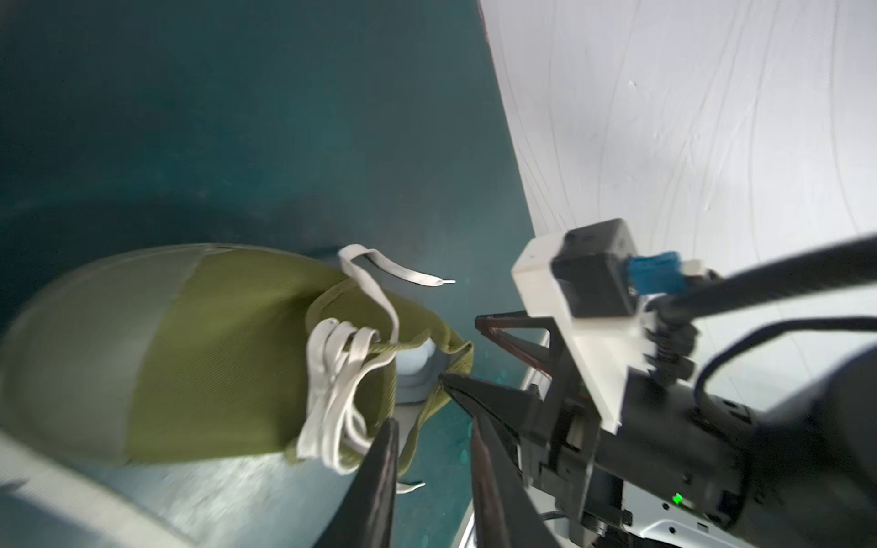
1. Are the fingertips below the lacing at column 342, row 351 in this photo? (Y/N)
Y
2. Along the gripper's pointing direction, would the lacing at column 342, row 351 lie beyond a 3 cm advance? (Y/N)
Y
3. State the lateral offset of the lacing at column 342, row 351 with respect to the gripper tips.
left 0.044 m
